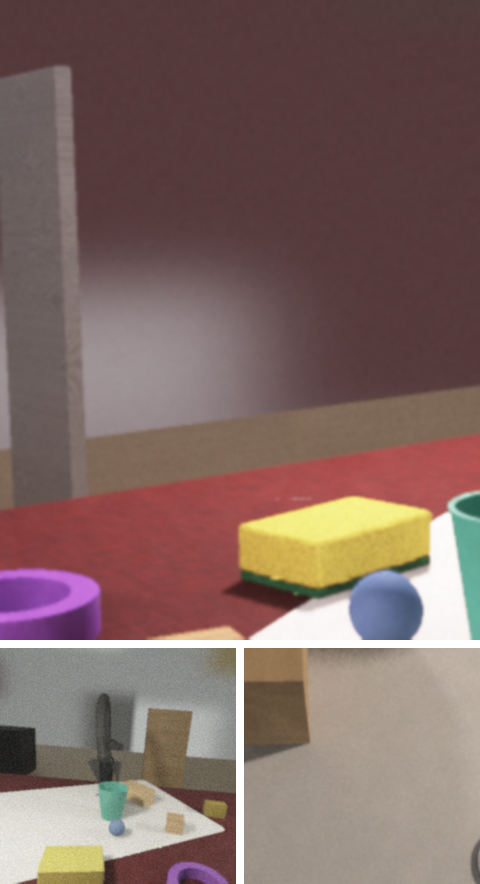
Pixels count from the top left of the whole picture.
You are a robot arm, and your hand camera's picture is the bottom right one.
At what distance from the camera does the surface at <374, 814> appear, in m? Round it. Close to 0.16 meters.
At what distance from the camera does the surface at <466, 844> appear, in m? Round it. Close to 0.16 meters.
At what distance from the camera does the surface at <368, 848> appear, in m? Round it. Close to 0.16 meters.
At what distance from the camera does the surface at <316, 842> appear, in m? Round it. Close to 0.16 meters.
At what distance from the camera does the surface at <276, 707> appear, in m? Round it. Close to 0.13 meters.
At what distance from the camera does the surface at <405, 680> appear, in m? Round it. Close to 0.17 meters.
